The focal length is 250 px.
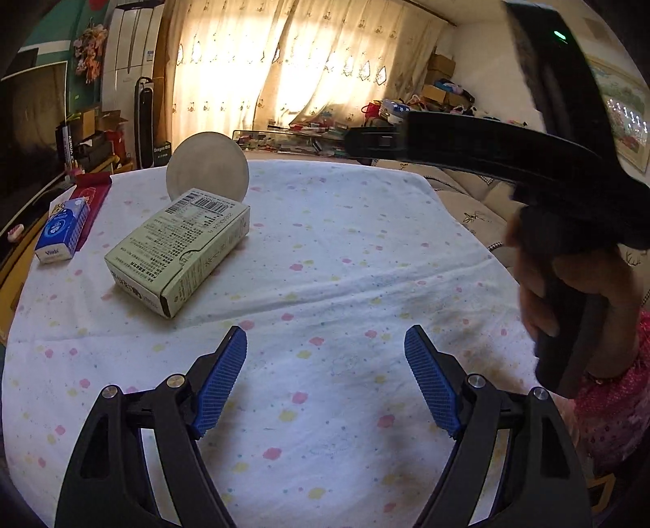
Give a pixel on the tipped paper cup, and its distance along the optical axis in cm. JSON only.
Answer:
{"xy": [208, 166], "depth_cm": 21.5}

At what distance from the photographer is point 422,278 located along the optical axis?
240 millimetres

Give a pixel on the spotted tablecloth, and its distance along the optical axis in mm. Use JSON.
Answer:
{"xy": [345, 252], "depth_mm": 245}

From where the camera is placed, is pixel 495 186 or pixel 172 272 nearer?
pixel 172 272

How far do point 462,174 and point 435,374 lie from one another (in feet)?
6.965

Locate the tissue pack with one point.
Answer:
(63, 231)

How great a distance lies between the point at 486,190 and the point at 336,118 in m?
1.770

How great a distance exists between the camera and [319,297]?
0.194 m

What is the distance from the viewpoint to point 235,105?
207.3cm

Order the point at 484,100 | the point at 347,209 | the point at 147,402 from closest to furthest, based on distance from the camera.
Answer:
the point at 147,402 → the point at 347,209 → the point at 484,100

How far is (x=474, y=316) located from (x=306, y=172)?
0.925 ft

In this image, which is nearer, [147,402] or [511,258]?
[147,402]

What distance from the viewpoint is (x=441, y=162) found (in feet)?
0.293

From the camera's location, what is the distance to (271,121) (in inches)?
91.80

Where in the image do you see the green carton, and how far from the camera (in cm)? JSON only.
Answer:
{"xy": [178, 249], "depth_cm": 15.7}

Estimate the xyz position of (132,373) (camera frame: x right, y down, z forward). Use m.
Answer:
(-0.119, 0.066, 0.112)

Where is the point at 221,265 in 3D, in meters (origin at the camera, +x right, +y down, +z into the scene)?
(-0.084, -0.002, 0.196)

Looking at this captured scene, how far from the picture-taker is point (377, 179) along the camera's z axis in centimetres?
38.2

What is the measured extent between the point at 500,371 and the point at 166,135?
292.6cm

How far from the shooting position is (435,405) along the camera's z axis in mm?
77

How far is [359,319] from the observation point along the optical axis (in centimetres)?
18.6
